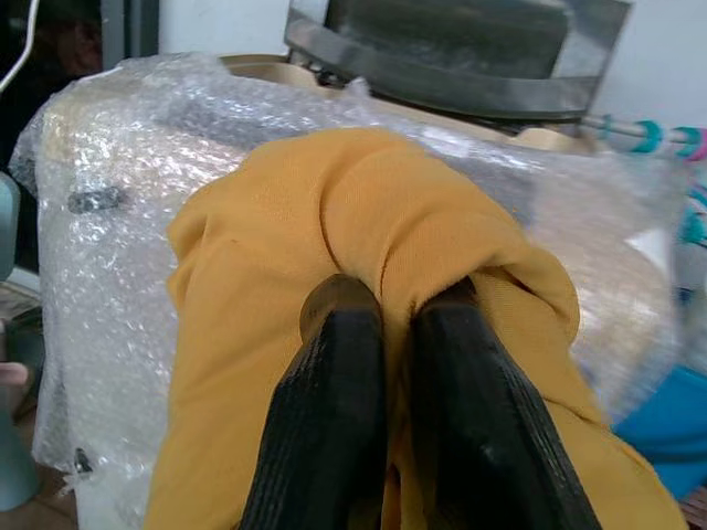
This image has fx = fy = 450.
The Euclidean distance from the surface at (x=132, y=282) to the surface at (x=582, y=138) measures 52.1 centimetres.
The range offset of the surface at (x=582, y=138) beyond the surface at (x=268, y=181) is 42.2 centimetres.
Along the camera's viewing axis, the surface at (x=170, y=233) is 15.8 centimetres out.
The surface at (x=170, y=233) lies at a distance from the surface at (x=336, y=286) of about 9.9 centimetres.
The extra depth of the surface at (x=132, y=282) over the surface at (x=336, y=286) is 24.9 centimetres.
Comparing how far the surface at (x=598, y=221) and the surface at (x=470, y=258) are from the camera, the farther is the surface at (x=598, y=221).
